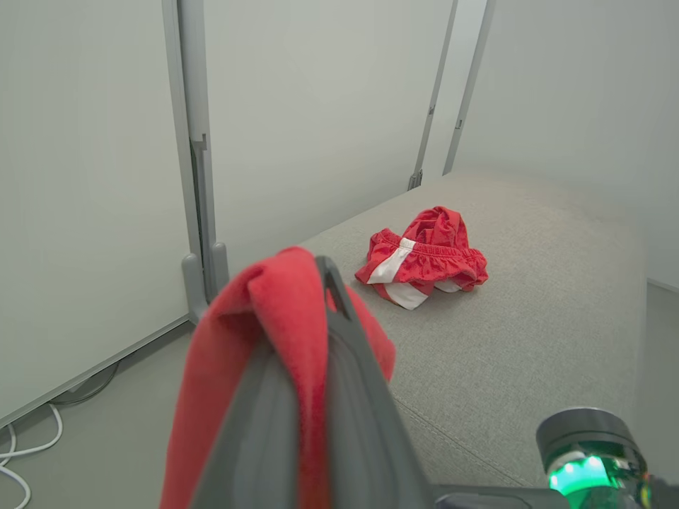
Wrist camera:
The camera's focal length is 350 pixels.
In the real scene, the spot at column 111, row 36 and the spot at column 651, row 300 are separated by 156.7 cm, point to point.
The distance separating the spot at column 262, row 85 and the spot at column 312, row 190 is roughly 35.7 cm.
The estimated depth of the spot at column 78, row 370 from the camera is 65.9 cm.
In the real scene, the spot at column 78, row 370 and the spot at column 201, row 230 are separated by 37.6 cm, point to point.
